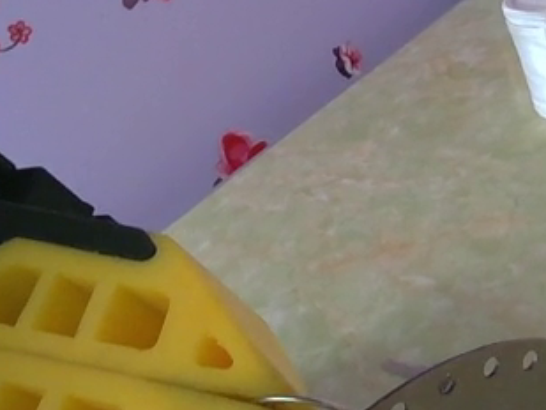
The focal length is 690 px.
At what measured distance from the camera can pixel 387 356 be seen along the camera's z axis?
0.405m

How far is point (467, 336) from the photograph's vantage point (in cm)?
38.5

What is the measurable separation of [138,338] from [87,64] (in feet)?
2.057

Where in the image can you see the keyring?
(543, 396)

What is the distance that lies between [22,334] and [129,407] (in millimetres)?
23

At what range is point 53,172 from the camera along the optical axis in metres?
0.714

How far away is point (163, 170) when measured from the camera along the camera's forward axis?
2.502 ft

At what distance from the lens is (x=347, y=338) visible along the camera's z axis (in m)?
0.435

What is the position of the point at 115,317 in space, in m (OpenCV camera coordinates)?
(-0.025, 0.018, 0.115)

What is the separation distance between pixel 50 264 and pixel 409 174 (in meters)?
0.451

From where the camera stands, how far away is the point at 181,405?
0.338ft

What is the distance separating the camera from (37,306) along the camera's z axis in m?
0.117

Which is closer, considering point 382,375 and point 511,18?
point 382,375

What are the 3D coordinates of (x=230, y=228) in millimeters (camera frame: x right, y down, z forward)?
(-36, 21, 618)

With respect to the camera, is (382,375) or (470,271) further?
(470,271)

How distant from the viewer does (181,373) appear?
0.105 metres

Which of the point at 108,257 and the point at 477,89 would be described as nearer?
the point at 108,257
